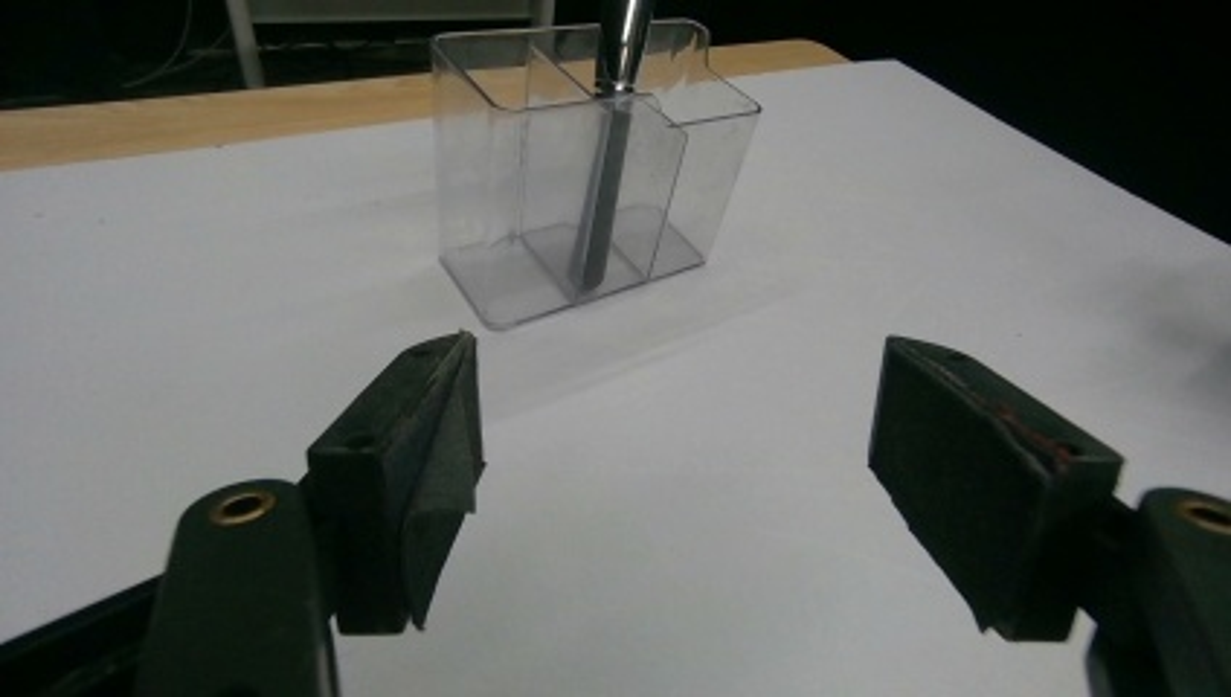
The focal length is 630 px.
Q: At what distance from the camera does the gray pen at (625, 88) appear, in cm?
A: 26.4
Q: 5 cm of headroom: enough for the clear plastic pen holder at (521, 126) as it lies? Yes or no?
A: No.
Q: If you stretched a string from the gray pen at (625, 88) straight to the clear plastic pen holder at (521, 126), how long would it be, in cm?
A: 7.7
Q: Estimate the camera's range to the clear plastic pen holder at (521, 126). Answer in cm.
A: 20.6
